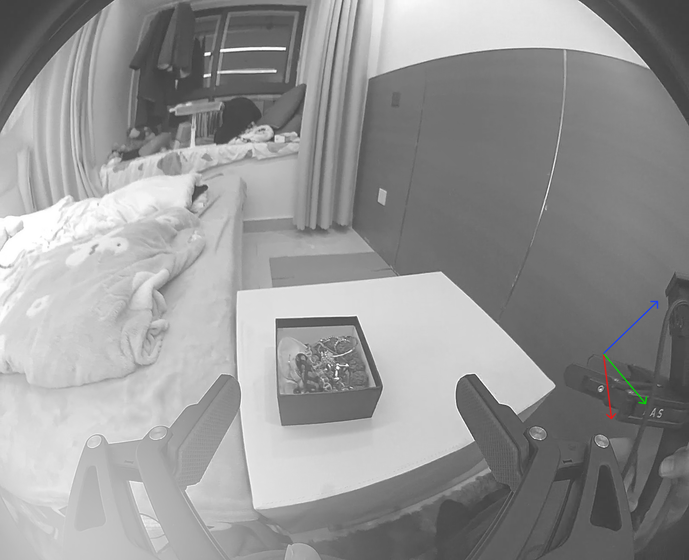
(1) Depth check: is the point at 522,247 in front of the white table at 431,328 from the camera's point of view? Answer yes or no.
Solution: No.
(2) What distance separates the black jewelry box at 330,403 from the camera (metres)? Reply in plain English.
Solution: From where the picture was taken, the black jewelry box at 330,403 is about 0.244 metres away.
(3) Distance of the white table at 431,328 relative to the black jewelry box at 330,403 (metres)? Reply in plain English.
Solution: The distance separating the black jewelry box at 330,403 and the white table at 431,328 is roughly 0.242 metres.
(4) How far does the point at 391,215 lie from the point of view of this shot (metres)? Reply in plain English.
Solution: The point at 391,215 has a depth from the camera of 1.432 metres.
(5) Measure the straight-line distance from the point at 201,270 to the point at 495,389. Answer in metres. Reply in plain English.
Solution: Between the point at 201,270 and the point at 495,389, the distance is 0.588 metres.
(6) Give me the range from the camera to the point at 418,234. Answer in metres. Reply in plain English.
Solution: The depth of the point at 418,234 is 1.220 metres.
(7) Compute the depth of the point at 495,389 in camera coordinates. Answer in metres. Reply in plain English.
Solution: In this image, the depth of the point at 495,389 is roughly 0.315 metres.
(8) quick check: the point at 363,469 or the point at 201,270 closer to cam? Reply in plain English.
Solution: Between the point at 363,469 and the point at 201,270, the one that comes first in depth is the point at 363,469.
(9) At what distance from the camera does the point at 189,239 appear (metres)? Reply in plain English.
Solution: Along the camera's viewing axis, the point at 189,239 is 0.582 metres out.
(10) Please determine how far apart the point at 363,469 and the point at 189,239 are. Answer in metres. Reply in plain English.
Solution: The estimated distance from the point at 189,239 to the point at 363,469 is 0.640 metres.
